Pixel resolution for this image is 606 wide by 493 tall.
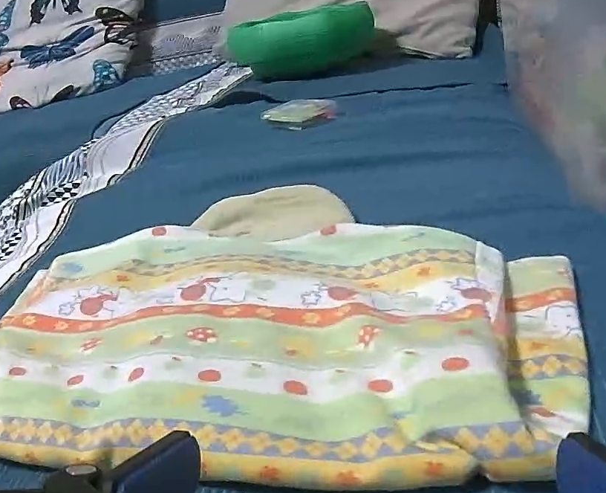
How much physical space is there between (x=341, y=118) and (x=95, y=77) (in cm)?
96.2

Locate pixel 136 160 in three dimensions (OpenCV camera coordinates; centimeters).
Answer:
(-17.6, -9.1, 55.9)

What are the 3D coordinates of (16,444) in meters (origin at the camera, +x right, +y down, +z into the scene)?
(-0.126, 0.080, 0.204)

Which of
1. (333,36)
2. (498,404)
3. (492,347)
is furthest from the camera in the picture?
(333,36)

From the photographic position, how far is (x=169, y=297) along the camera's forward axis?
10.82 inches

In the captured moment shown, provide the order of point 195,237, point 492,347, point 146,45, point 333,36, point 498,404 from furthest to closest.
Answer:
point 146,45 → point 333,36 → point 195,237 → point 492,347 → point 498,404

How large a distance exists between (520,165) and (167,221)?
279 mm

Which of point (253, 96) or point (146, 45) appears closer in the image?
point (253, 96)

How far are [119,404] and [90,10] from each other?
4.614ft

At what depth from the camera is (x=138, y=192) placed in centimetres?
47.1

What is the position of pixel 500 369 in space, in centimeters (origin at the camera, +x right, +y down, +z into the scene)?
(6.6, 4.1, 17.5)

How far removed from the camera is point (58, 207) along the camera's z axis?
0.47 m

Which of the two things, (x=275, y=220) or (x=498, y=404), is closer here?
(x=498, y=404)

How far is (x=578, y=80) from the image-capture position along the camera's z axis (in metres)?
0.34

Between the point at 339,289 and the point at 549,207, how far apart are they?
179mm

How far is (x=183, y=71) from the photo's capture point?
133.5cm

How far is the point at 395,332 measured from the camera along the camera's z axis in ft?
0.70

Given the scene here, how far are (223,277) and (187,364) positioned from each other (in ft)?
0.22

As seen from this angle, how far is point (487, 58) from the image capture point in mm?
975

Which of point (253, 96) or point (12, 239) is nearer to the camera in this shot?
point (12, 239)

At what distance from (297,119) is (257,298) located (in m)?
0.35

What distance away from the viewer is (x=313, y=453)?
175 mm

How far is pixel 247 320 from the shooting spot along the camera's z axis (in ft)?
0.81
